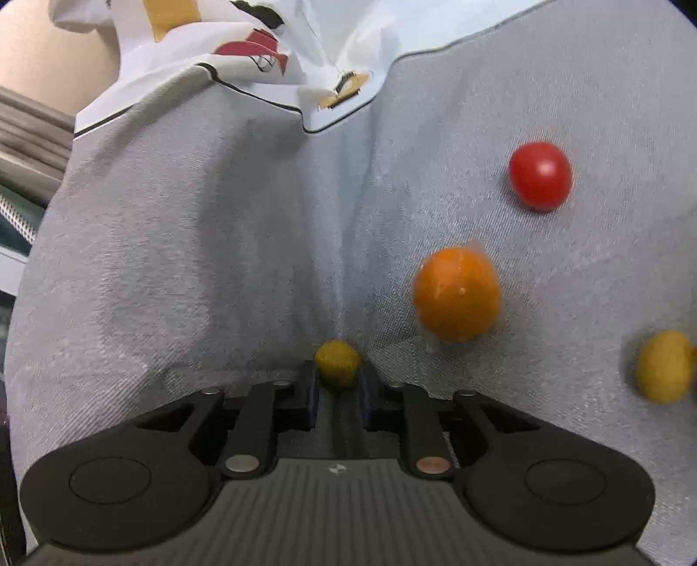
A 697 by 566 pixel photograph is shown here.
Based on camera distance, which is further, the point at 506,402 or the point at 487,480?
the point at 506,402

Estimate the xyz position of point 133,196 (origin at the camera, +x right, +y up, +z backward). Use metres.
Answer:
(-0.092, 0.042, -0.118)

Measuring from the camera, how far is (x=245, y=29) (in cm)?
20.7

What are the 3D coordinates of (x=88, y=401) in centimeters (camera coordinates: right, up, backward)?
(-8.2, -3.6, -7.7)

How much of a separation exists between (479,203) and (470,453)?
0.125 meters

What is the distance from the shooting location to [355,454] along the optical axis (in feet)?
0.505

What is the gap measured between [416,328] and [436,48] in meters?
0.223

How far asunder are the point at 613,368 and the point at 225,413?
14.5cm

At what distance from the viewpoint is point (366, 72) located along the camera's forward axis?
0.848 ft

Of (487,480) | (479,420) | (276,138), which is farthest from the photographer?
(276,138)

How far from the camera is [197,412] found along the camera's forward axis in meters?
0.079

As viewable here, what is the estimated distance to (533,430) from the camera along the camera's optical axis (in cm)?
6.5

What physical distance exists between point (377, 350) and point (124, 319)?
0.123m

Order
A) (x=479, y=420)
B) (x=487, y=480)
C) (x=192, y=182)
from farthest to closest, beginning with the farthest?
1. (x=192, y=182)
2. (x=479, y=420)
3. (x=487, y=480)

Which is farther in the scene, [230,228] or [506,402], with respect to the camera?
[230,228]

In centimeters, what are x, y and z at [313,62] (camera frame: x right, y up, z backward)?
(-3.2, 26.9, -31.0)

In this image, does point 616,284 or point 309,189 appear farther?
point 309,189

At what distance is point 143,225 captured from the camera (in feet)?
0.370

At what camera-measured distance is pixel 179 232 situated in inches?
4.67

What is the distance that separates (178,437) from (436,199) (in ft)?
0.533

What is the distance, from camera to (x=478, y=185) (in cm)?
15.6

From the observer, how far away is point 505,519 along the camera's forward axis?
0.133 feet

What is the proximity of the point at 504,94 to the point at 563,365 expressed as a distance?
16.2cm
